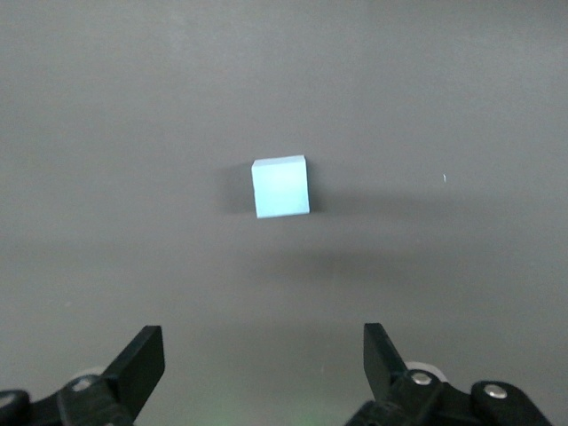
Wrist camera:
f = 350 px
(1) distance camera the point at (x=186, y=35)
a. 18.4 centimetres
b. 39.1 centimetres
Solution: b.
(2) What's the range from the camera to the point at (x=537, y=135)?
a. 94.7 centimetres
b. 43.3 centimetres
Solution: b.
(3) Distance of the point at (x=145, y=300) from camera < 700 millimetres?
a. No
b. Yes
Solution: b.
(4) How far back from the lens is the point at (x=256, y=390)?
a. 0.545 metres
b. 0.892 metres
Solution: a.
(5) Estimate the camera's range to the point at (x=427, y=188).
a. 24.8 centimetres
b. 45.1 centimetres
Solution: b.
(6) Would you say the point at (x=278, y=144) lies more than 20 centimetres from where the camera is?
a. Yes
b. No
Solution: a.
